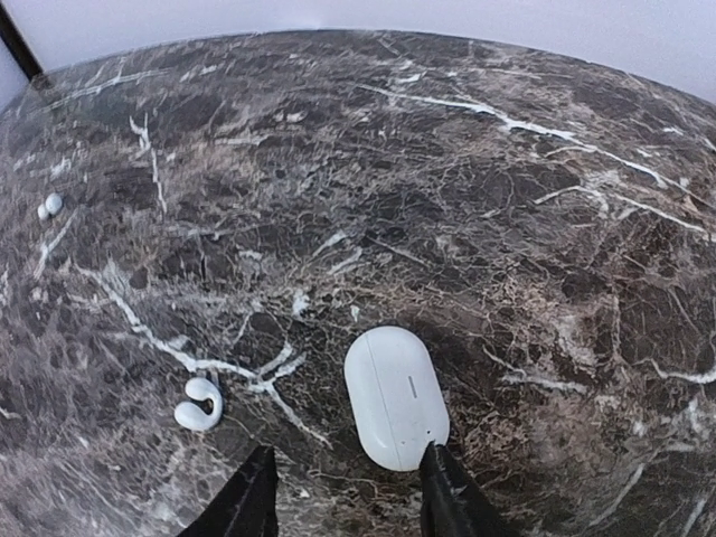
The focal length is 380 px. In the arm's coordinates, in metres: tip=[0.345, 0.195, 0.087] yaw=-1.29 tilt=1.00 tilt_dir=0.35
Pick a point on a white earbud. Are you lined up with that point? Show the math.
White earbud: pixel (190, 416)
Where the gripper would land if it went straight down: (367, 470)
Error right in the image ≈ -0.084 m
Error up in the image ≈ 0.021 m
Image right, in the arm's axes = (cos(yaw), sin(yaw)) = (cos(-1.29), sin(-1.29)) = (0.277, -0.961)
Image up, in the arm's axes = (-sin(yaw), cos(yaw)) = (0.961, 0.277)
Move = error right × image right + error up × image up = -0.084 × (0.277, -0.961) + 0.021 × (0.961, 0.277) = (-0.003, 0.087) m
Goal = tip + move = (0.345, 0.195) + (-0.003, 0.087) = (0.342, 0.282) m
Length of the move = √((-0.003)² + 0.087²) = 0.087 m
Lined up (within 0.02 m)? 0.087 ≥ 0.02, so no
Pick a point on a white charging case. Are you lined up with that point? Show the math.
White charging case: pixel (392, 380)
Where the gripper would land if it went straight down: (367, 470)
Error right in the image ≈ 0.013 m
Error up in the image ≈ 0.038 m
Image right, in the arm's axes = (cos(yaw), sin(yaw)) = (cos(-1.29), sin(-1.29)) = (0.277, -0.961)
Image up, in the arm's axes = (-sin(yaw), cos(yaw)) = (0.961, 0.277)
Move = error right × image right + error up × image up = 0.013 × (0.277, -0.961) + 0.038 × (0.961, 0.277) = (0.040, -0.002) m
Goal = tip + move = (0.345, 0.195) + (0.040, -0.002) = (0.385, 0.193) m
Length of the move = √(0.040² + (-0.002)²) = 0.040 m
Lined up (within 0.02 m)? 0.040 ≥ 0.02, so no
